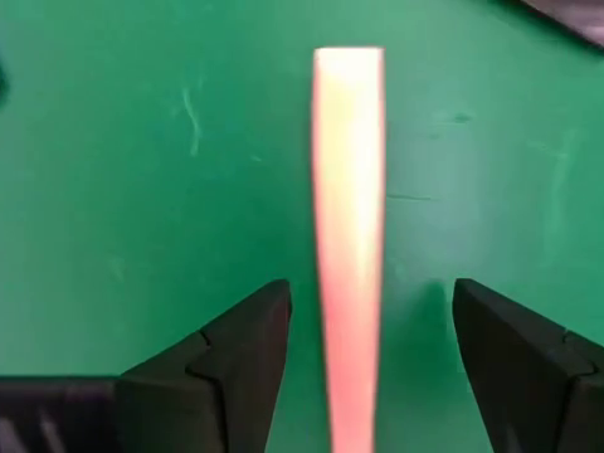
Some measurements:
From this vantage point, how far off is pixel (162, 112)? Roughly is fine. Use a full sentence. As far as I can tell, pixel (162, 112) is 12 cm from the camera.
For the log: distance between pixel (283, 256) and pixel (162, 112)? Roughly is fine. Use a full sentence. The distance of pixel (283, 256) from pixel (162, 112) is about 6 cm.
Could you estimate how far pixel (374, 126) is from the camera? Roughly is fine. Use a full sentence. The depth of pixel (374, 126) is 11 cm.
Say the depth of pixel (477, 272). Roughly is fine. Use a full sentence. Pixel (477, 272) is at a depth of 12 cm.
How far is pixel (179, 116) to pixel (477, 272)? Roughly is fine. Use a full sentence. The Euclidean distance from pixel (179, 116) to pixel (477, 272) measures 10 cm.
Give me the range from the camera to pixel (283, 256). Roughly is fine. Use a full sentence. From the viewpoint of this photo, pixel (283, 256) is 12 cm away.
